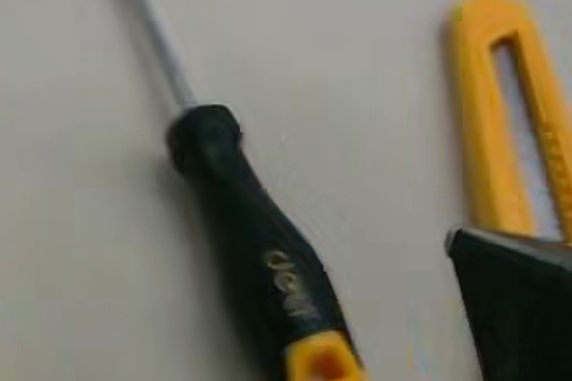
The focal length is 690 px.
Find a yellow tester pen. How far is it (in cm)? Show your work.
Position in the image: (525, 159)
Edge pixels: (466, 147), (571, 116)
Apparent span = √((571 − 466)² + (147 − 116)²) = 109 px
Actual span ≈ 3.4 cm
Distance = focal length × actual span / apparent span = 690 × 3.4 / 109 = 21.5 cm
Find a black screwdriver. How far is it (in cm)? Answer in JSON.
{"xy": [294, 331], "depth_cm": 16.8}
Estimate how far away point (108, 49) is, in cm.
22.9
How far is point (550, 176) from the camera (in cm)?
20.1
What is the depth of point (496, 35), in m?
0.224
